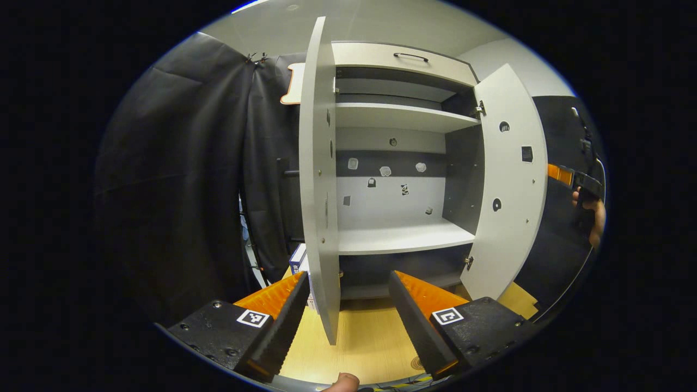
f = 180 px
Estimate how far from the lens the surface at 402,249 is. Measure in mm. Just the number. -> 464
Work out how far the surface at 447,212 is from the camera's viewpoint. Measure in mm. Just the number. -> 685
Is the surface at 343,207 out past 320 mm from the camera? Yes or no? -> yes
